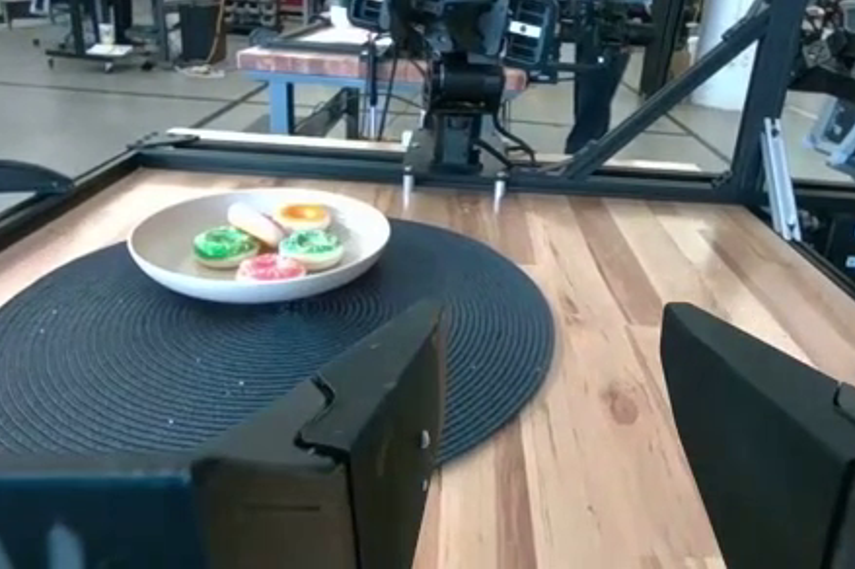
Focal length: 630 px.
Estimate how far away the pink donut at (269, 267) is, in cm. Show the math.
Actual size ≈ 4.6 cm
Edges: (238, 267), (302, 267)
Size in the image = 302 − 238 = 64 px
Distance from the camera = focal length × actual size ÷ size in the image = 630 × 4.6 ÷ 64 = 45.3 cm
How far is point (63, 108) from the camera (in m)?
3.785
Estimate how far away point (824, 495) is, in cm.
6.3
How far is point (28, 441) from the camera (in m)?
0.315
